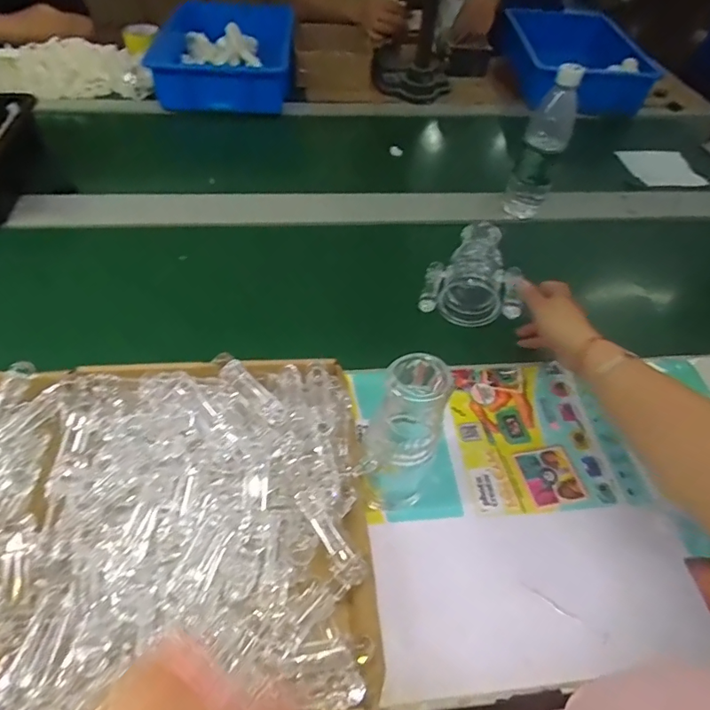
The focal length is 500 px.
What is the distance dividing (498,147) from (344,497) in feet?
3.172

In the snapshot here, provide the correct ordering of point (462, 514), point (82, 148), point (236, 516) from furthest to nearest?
1. point (82, 148)
2. point (462, 514)
3. point (236, 516)

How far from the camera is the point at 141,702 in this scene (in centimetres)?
16.2

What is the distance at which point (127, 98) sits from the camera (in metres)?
1.001

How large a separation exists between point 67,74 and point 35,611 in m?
1.107

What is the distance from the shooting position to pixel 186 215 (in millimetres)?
834

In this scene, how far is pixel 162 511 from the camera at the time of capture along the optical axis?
413 mm

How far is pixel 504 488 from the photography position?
521mm

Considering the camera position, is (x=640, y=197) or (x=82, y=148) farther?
(x=82, y=148)

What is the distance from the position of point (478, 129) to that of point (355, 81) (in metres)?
0.304

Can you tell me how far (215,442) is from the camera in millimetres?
446

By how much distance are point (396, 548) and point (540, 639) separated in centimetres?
14.5

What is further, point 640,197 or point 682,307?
point 682,307

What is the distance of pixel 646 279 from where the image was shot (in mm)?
972

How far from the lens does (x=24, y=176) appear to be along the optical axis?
2.604ft

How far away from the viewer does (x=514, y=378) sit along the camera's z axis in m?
0.607

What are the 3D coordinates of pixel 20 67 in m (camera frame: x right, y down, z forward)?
(-0.685, -0.588, 1.008)

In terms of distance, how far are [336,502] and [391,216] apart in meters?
0.609

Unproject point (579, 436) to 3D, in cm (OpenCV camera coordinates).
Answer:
(25.6, 9.3, 56.8)

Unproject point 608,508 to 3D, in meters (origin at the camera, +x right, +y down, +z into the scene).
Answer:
(0.261, 0.158, 0.514)

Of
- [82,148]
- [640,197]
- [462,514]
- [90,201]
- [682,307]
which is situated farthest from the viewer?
[82,148]

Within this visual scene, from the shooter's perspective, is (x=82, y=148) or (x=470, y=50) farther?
(x=82, y=148)

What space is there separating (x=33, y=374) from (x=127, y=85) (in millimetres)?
801
